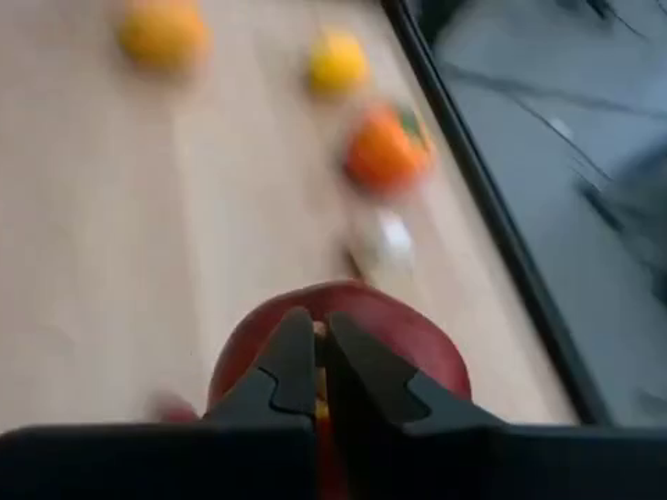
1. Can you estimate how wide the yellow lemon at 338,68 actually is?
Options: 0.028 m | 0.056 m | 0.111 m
0.056 m
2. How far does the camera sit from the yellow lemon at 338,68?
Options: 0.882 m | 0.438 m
0.438 m
